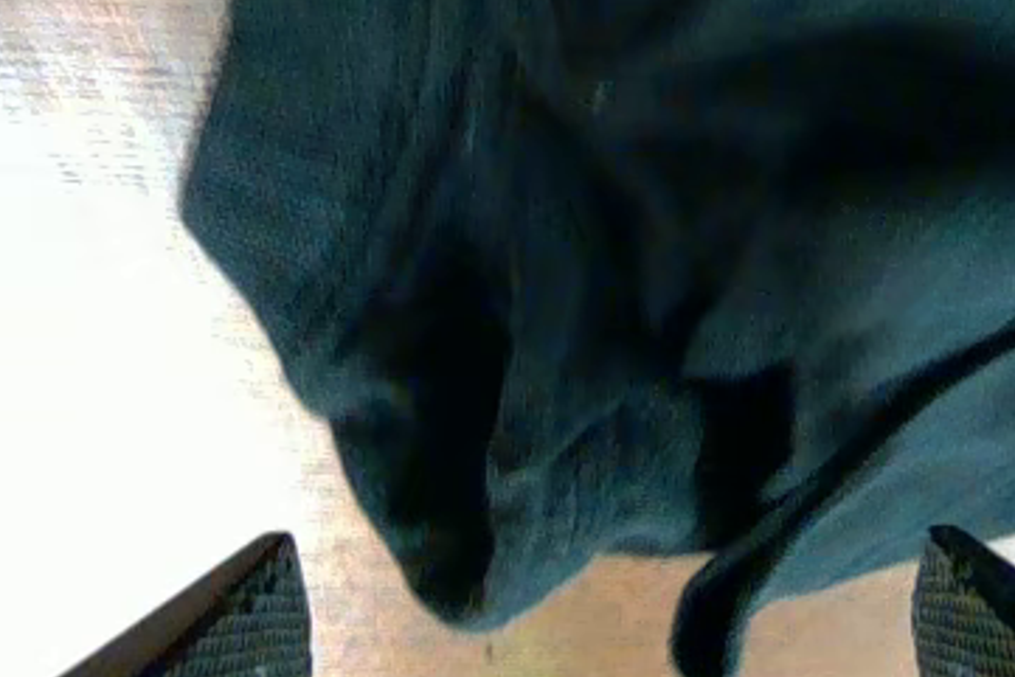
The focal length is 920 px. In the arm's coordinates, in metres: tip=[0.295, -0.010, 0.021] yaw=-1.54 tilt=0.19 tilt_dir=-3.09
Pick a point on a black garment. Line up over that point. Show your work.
Black garment: pixel (856, 164)
Spot straight below the gripper: (612, 468)
Offset right in the image ≈ 0.025 m
Offset up in the image ≈ 0.034 m
Image right, in the arm's axes = (cos(yaw), sin(yaw)) = (cos(-1.54), sin(-1.54)) = (0.031, -1.000)
Image up, in the arm's axes = (-sin(yaw), cos(yaw)) = (1.000, 0.031)
Move = offset right × image right + offset up × image up = 0.025 × (0.031, -1.000) + 0.034 × (1.000, 0.031) = (0.035, -0.024) m
Goal = tip + move = (0.295, -0.010) + (0.035, -0.024) = (0.330, -0.034) m
Distance to move = √(0.035² + (-0.024)²) = 0.042 m
Lined up before moving (within 0.02 m)? 0.042 ≥ 0.02, so no
